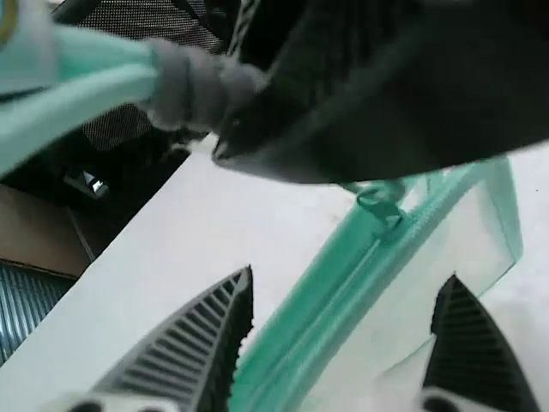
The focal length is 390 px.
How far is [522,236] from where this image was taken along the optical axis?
29.6 centimetres

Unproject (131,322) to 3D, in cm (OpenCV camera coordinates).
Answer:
(-18.3, 14.5, 48.9)

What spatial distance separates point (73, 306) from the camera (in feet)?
1.872

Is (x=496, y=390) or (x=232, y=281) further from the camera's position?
(x=232, y=281)

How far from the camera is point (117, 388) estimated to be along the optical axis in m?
0.080

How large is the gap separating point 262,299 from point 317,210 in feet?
0.353

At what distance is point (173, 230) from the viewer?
519 millimetres

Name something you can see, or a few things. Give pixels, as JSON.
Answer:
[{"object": "pouch", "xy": [447, 248]}, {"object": "zip", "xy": [316, 310]}]

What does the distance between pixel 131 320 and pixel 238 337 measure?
0.432 m

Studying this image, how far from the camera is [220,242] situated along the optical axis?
0.463 metres

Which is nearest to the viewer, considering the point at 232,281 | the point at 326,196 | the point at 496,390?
the point at 496,390

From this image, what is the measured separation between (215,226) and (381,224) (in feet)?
1.199

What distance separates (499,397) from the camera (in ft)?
0.250

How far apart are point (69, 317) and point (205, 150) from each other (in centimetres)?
31.2

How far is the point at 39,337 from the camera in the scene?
584 mm

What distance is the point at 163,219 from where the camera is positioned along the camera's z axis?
1.776 feet

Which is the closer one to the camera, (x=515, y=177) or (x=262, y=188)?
(x=515, y=177)

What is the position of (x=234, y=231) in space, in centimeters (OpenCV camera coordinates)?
(-5.0, 2.9, 45.9)
